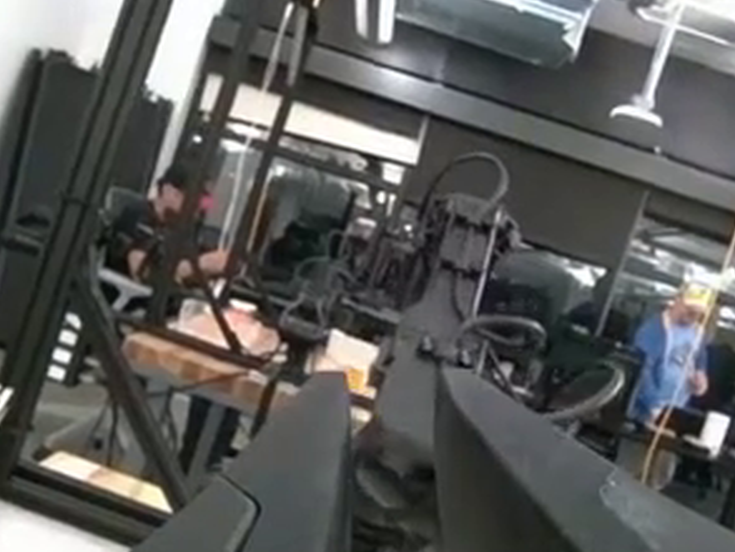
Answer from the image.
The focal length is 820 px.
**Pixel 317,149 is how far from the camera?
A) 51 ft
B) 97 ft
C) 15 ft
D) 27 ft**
C) 15 ft

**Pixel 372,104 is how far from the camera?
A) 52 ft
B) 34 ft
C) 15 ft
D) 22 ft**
C) 15 ft

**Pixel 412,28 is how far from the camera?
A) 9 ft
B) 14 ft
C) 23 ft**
B) 14 ft

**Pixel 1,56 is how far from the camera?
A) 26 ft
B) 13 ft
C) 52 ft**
B) 13 ft

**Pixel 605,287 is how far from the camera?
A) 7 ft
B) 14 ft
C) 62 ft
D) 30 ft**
B) 14 ft

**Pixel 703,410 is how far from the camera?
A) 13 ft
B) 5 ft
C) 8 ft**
A) 13 ft

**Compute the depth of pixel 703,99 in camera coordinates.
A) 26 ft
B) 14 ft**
B) 14 ft

